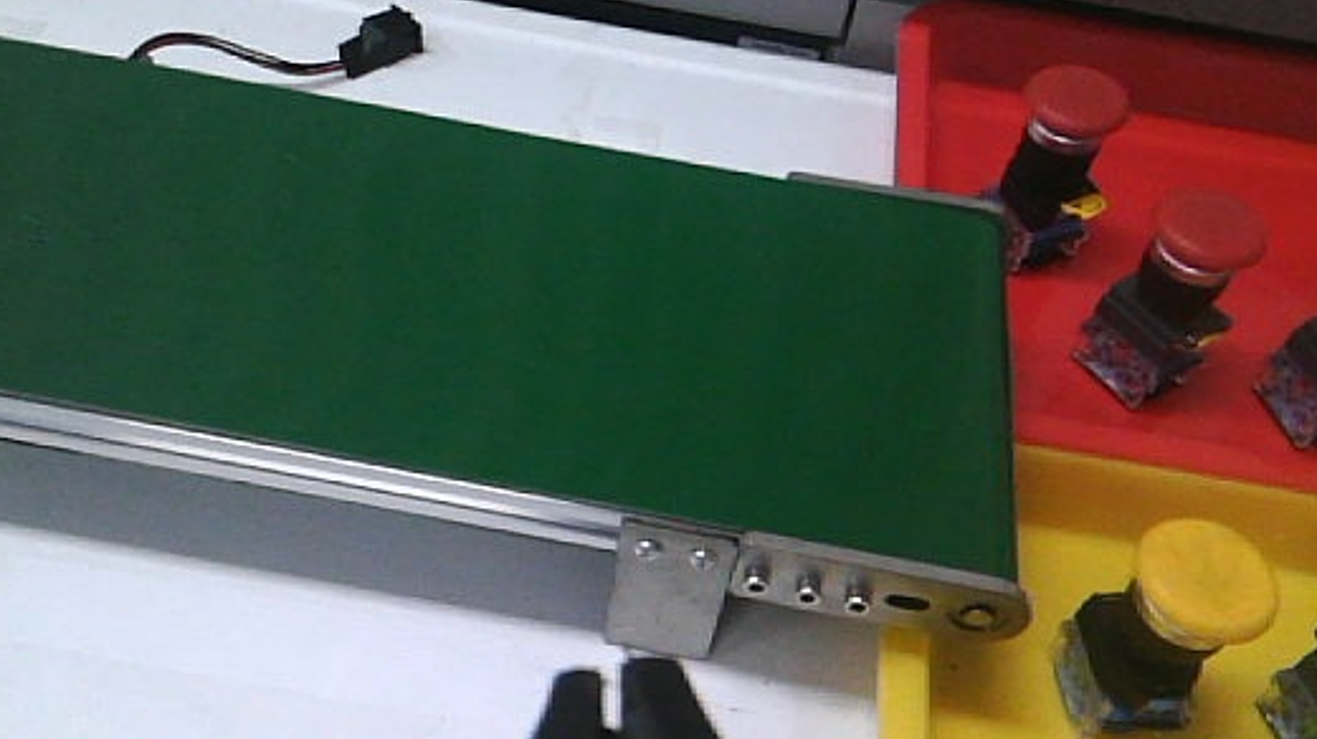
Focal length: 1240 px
> The red button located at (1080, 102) is the target. Which way does the small black connector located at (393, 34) have to move in the image to reach it, right or left?
right
> which way does the red plastic tray located at (1315, 140) need to move to get to the red button? left or right?
left
> Based on the image, is the red button more than 2 cm across? True or false?
true
